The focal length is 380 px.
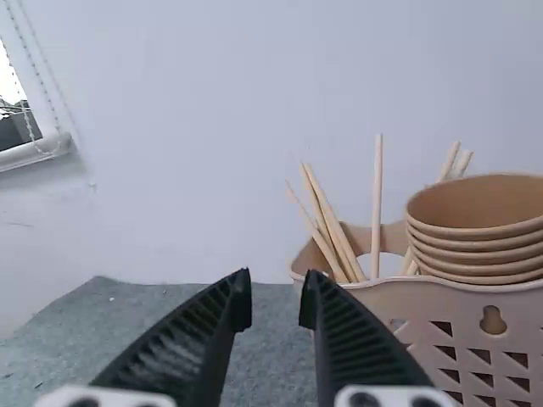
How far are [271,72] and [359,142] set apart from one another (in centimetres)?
12.5

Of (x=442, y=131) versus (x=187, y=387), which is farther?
(x=442, y=131)

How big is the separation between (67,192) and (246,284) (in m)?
0.654

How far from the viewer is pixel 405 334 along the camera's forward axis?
0.671 feet

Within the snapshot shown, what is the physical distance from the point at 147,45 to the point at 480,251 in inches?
17.92

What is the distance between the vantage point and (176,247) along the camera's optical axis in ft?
2.005

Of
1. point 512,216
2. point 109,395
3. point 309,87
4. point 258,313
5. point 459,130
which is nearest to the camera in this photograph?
point 109,395

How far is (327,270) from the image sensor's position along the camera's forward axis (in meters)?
0.264

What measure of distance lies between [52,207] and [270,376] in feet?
1.802

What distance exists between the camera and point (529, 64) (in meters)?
0.323

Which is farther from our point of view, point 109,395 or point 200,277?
point 200,277

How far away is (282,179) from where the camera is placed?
0.478 meters

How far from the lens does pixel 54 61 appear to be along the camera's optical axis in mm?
552

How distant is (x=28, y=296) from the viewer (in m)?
0.883

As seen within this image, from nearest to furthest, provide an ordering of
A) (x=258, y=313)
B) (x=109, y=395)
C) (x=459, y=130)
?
(x=109, y=395), (x=459, y=130), (x=258, y=313)

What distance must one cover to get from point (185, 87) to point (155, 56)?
5.3 cm

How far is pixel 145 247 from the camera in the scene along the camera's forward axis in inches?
25.32

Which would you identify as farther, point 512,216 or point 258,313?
point 258,313

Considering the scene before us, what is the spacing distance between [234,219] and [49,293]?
56.0 cm

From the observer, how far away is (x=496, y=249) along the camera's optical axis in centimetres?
16.6

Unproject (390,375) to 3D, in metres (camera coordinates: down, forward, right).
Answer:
(0.036, 0.082, 0.024)

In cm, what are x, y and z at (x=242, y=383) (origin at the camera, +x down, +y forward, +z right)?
(17.6, 37.8, -3.7)

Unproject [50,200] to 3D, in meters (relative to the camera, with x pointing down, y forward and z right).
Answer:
(-0.007, 0.699, -0.417)
